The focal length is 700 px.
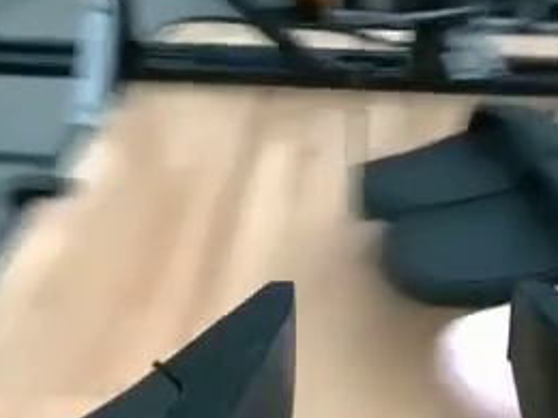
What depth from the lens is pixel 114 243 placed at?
58.9cm

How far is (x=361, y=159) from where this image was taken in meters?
0.680

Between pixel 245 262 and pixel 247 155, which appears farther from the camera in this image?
pixel 247 155

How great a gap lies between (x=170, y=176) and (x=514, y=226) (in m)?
0.328

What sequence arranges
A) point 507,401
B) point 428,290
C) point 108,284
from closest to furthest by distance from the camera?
1. point 507,401
2. point 428,290
3. point 108,284

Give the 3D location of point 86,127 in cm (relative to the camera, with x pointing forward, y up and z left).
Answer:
(74.8, 8.7, 20.1)

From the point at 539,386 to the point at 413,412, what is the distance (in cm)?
37.0

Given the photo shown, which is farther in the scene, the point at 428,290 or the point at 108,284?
the point at 108,284

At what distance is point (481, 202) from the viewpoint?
0.508 metres

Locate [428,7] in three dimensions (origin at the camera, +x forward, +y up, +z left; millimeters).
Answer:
(743, 221, -164)

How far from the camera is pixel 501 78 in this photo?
0.781 m

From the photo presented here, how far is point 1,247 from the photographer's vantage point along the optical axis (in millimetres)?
592

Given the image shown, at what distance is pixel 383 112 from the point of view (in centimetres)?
75.6

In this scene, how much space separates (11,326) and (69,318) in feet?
0.132

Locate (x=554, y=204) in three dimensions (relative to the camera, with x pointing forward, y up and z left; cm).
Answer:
(48.0, 0.3, -19.7)

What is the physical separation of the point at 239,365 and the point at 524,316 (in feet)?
0.141

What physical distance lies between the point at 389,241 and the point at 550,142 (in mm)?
149

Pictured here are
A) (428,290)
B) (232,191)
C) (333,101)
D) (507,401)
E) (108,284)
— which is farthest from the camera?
(333,101)

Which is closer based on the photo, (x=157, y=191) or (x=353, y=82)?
(x=157, y=191)

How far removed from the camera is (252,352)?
79 mm

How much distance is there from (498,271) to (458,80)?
0.395 meters

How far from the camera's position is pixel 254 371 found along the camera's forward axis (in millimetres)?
75

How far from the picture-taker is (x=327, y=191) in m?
0.638
